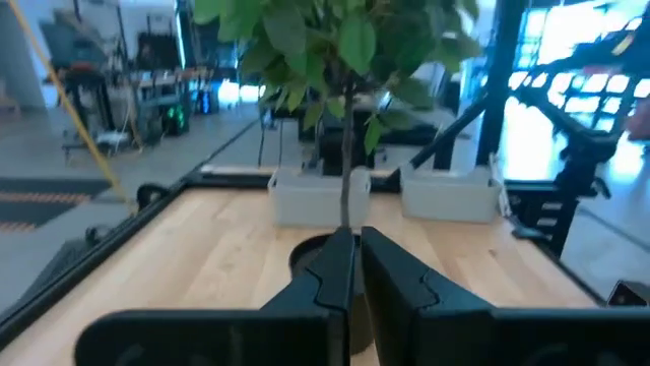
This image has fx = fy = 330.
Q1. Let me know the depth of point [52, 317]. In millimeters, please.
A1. 414 millimeters

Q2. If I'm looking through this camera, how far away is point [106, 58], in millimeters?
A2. 4100 millimeters

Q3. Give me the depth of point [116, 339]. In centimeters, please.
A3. 3.6 centimeters

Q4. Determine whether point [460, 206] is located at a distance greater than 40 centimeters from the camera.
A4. yes

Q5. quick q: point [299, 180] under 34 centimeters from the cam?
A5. no

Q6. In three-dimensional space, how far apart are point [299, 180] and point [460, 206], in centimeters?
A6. 33.7 centimeters

